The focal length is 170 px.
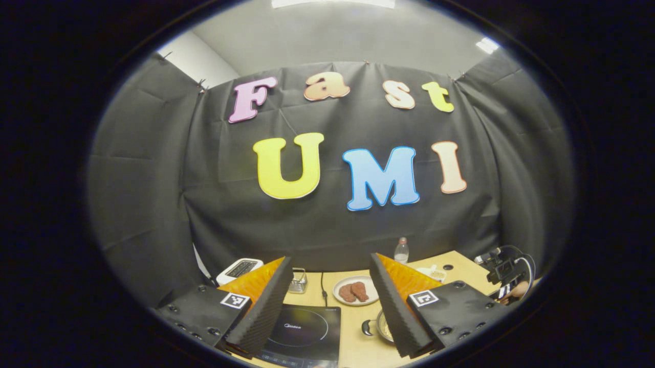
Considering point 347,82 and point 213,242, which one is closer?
point 213,242

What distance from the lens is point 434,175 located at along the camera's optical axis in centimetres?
73.7

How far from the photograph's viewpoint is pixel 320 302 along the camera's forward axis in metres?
0.500

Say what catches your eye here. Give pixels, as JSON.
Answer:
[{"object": "pot", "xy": [385, 329]}, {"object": "cooktop", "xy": [307, 332]}]

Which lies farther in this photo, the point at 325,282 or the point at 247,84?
the point at 247,84

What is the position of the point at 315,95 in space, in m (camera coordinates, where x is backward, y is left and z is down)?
(-0.821, 0.070, -0.605)

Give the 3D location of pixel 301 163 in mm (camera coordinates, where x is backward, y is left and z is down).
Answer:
(-769, 123, -122)

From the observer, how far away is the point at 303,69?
0.871m

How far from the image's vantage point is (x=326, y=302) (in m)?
0.474

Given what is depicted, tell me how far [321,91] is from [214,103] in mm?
754

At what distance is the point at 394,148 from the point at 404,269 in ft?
2.505

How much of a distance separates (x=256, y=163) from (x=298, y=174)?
0.223 m

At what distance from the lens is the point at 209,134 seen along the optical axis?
0.757m

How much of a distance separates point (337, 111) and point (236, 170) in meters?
0.642

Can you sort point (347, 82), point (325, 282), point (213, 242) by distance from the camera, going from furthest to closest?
point (347, 82)
point (213, 242)
point (325, 282)

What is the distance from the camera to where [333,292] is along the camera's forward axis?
0.536 metres

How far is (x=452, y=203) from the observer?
2.368 ft

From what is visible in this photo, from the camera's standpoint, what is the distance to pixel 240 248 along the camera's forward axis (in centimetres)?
75.5
